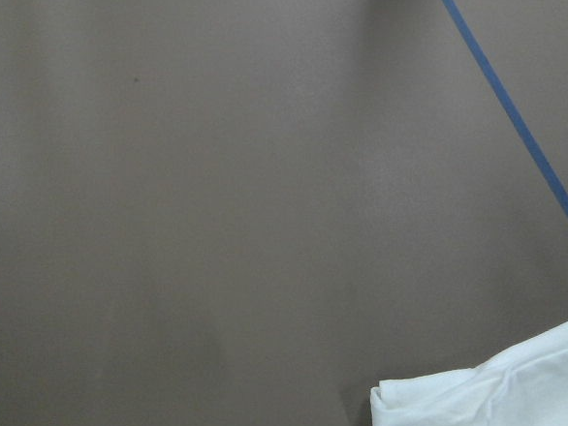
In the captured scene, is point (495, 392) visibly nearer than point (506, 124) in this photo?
Yes

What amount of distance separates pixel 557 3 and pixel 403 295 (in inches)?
12.69

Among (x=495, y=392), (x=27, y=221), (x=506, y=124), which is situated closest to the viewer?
(x=495, y=392)

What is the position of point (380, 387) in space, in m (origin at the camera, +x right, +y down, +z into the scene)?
(0.057, 0.103, 0.266)

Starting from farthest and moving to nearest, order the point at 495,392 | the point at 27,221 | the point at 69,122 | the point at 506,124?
the point at 506,124
the point at 69,122
the point at 27,221
the point at 495,392

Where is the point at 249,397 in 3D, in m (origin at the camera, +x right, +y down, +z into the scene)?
(-0.020, 0.107, 0.261)

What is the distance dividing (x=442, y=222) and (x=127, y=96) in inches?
9.70

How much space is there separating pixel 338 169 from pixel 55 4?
268 mm

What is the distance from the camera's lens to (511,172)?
0.33 m

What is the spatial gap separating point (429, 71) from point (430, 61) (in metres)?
0.01

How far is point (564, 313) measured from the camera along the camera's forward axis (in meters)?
0.29

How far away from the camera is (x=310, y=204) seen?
0.31 m

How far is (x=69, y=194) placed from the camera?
0.991 feet

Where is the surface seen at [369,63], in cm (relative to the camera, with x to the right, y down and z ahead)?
(6.9, -12.1, 36.5)

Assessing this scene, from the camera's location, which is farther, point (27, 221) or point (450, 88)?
point (450, 88)

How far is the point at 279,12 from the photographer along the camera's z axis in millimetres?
380

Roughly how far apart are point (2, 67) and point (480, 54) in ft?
1.25

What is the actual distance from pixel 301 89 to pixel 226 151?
3.16 inches

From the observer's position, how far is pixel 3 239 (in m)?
0.29

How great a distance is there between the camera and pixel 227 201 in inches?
12.16

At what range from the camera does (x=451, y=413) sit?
10.24 inches

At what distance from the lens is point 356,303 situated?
0.942ft
